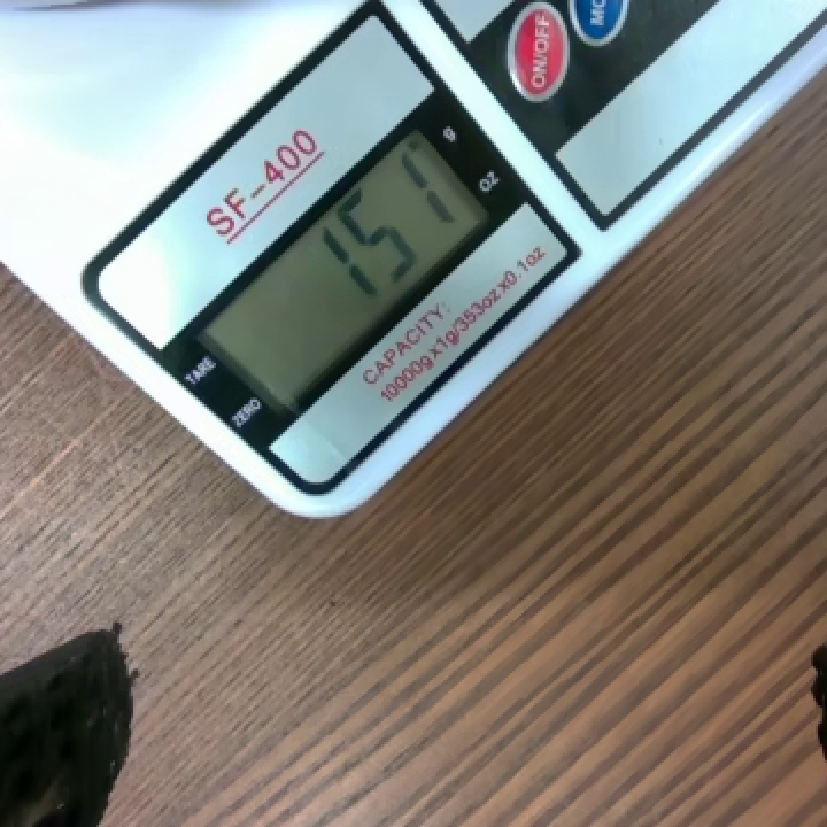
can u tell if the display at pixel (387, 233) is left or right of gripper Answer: left
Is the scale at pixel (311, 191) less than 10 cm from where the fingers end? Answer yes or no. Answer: yes
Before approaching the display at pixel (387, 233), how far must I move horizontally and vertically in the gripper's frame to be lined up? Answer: left by 1.8 cm and up by 4.3 cm
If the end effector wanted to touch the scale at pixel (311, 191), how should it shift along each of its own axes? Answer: left by 3.0 cm, up by 5.1 cm and forward by 5.8 cm
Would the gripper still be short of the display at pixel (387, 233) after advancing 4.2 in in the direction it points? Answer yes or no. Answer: no
